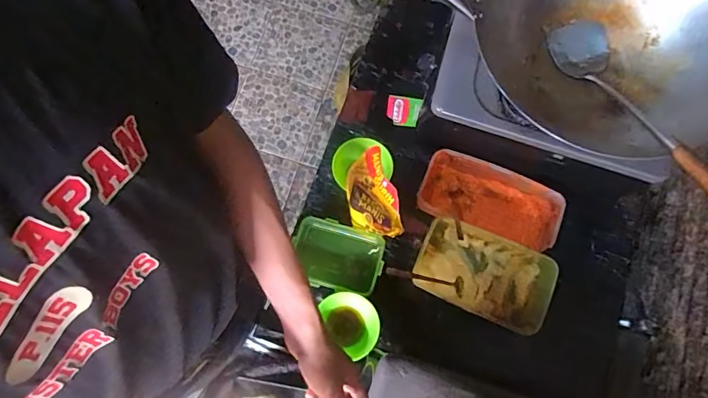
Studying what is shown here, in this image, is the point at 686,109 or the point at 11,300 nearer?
the point at 11,300

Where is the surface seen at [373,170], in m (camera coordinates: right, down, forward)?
(0.029, -0.044, 0.680)

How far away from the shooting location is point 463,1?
65.0 cm

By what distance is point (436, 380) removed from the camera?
639mm

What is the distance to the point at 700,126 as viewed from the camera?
636mm

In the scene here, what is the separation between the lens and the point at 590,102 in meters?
0.726

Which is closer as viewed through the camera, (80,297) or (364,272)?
(80,297)

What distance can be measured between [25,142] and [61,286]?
88mm

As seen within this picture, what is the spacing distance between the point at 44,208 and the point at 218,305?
0.712ft

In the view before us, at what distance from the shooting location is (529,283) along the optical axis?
0.820 metres

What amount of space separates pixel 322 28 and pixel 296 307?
4.670 feet

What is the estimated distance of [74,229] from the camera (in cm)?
25.2

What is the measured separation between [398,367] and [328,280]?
22.2 centimetres

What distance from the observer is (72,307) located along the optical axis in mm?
272

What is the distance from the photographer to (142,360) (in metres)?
0.359

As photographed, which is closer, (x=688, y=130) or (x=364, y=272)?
(x=688, y=130)

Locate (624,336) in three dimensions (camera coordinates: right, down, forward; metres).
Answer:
(0.510, 0.258, 0.849)

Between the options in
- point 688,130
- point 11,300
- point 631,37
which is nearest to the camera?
point 11,300

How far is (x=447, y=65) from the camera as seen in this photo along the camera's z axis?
2.451 ft

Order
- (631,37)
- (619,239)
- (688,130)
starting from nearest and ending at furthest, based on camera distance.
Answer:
(688,130)
(631,37)
(619,239)

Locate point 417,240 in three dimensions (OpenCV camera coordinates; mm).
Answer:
(121, 78, 851)

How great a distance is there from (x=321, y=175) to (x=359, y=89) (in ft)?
0.666

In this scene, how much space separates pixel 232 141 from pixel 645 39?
0.684 metres
